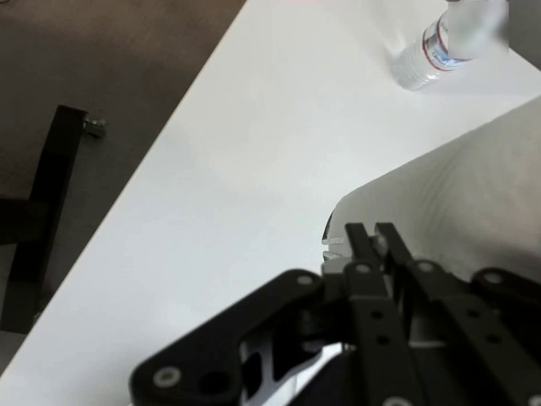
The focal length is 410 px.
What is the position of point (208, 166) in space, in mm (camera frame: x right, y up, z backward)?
(-84, 50, -572)

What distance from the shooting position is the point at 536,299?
105mm

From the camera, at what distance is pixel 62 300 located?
54.7 cm

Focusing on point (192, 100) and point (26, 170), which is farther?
point (26, 170)

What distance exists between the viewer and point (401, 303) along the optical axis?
0.130 m

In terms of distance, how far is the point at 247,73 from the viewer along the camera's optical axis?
1.900 ft

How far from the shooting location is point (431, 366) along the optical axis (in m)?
0.087

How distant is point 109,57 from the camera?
1314mm

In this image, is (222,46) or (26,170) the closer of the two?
(222,46)

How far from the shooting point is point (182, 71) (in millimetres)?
1344

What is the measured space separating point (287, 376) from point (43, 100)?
1398 mm

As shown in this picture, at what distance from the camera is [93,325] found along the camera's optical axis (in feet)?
1.810

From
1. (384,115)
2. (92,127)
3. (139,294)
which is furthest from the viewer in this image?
(92,127)

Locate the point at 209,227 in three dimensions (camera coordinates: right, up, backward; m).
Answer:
(-0.082, -0.034, -0.572)

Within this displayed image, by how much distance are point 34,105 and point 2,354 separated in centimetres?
73.8

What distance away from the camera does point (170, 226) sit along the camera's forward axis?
0.565 metres

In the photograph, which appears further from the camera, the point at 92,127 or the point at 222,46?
the point at 92,127

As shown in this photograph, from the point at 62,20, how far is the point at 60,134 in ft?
1.287

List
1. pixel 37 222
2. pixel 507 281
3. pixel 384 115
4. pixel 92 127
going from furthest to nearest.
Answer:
pixel 92 127, pixel 37 222, pixel 384 115, pixel 507 281

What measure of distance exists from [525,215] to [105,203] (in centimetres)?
132.0

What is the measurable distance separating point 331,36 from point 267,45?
0.094m

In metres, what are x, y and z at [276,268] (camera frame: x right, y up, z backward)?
(0.010, -0.093, -0.582)

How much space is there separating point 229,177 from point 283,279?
0.463 m
